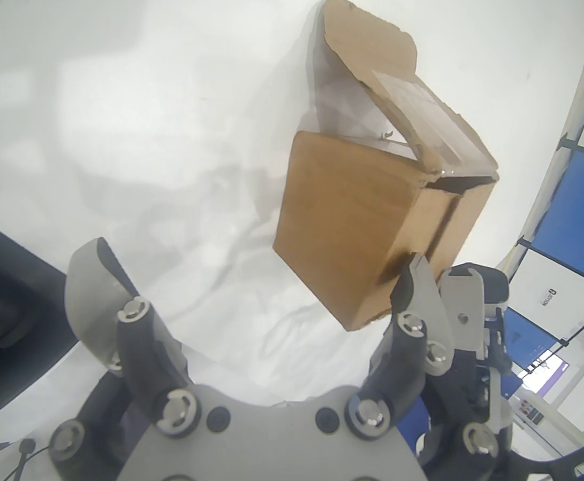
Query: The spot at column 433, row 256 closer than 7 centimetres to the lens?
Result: nope
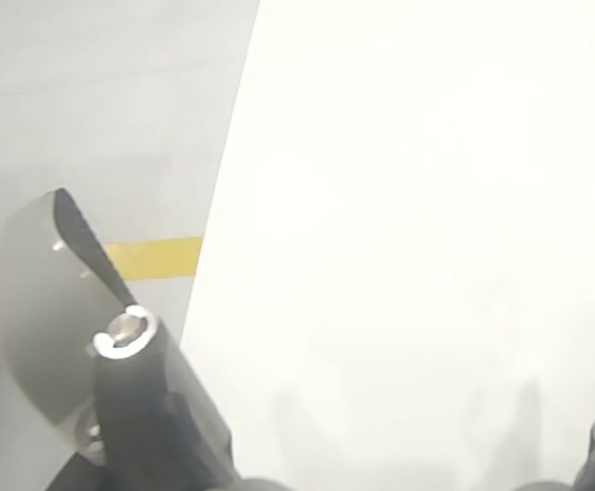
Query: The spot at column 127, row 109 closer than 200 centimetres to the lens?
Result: yep
